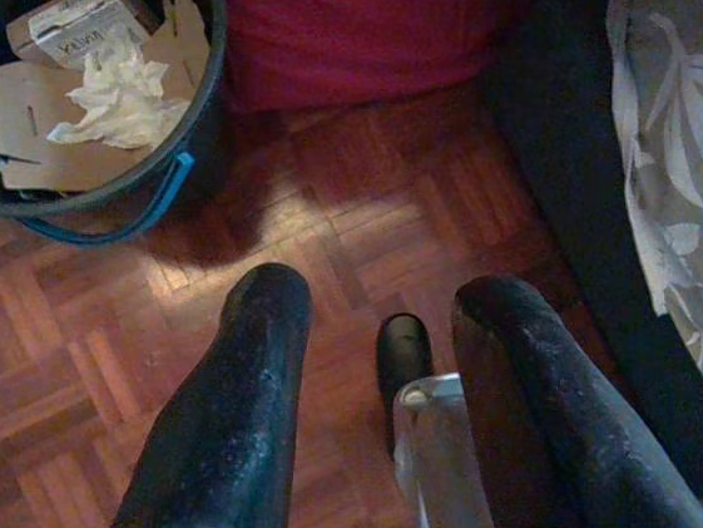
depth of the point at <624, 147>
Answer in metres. roughly 0.343 metres
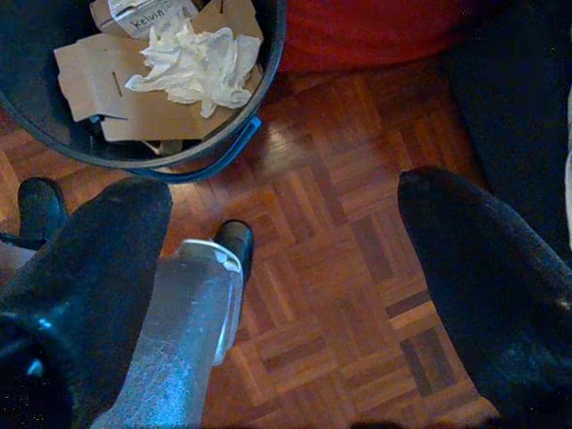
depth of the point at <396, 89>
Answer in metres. roughly 0.624 metres
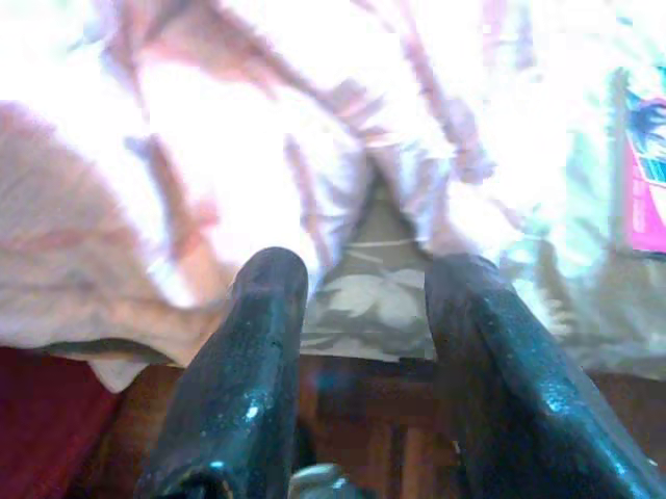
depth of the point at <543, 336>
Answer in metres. roughly 0.065 metres
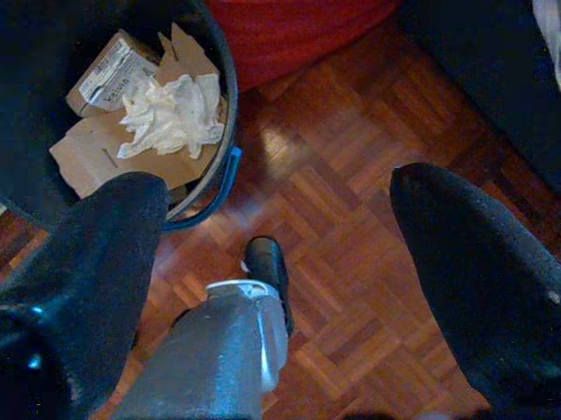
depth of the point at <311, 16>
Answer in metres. roughly 0.439 metres
